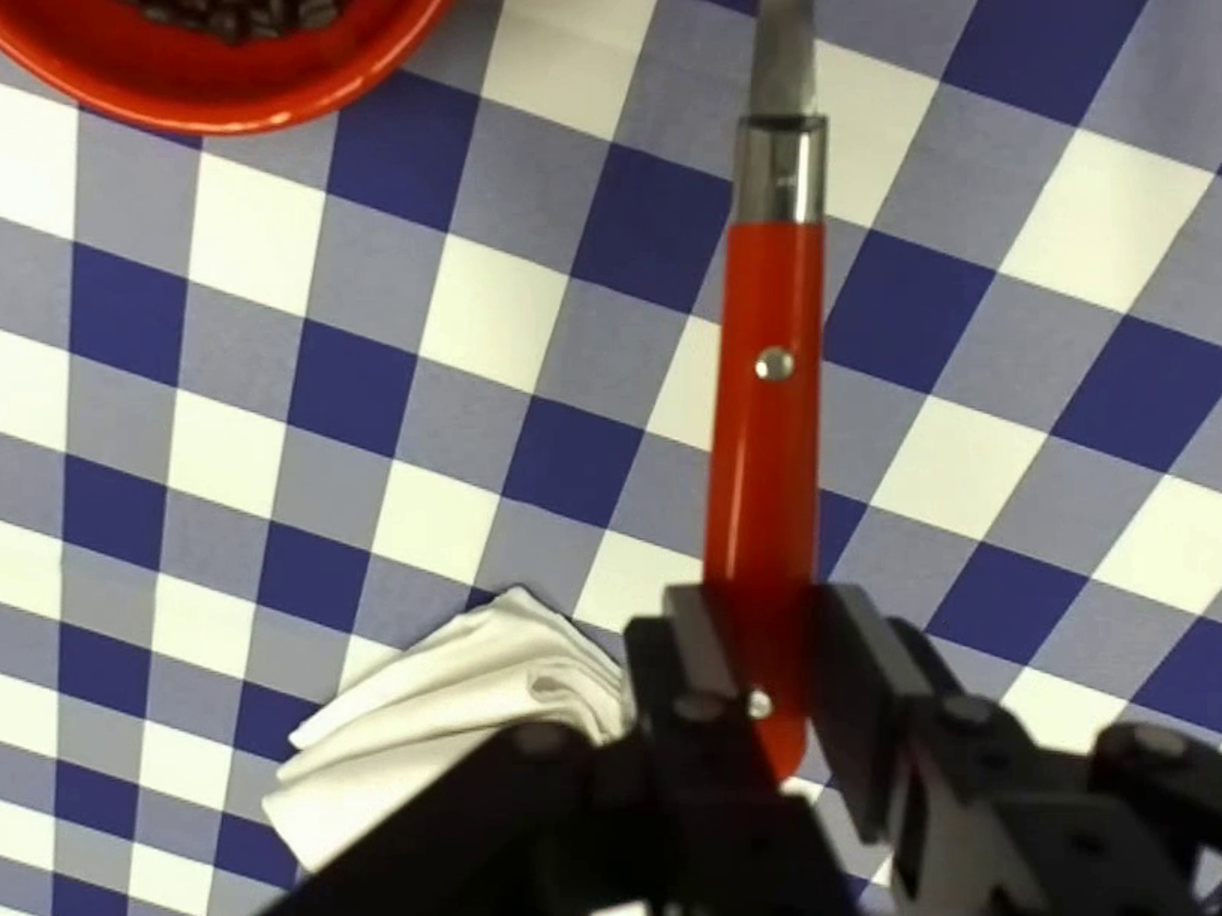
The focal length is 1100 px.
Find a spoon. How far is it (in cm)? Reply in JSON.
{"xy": [765, 417], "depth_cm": 16.0}
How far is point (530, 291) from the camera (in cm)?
35.4
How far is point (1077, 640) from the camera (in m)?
0.397
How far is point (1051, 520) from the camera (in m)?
0.372
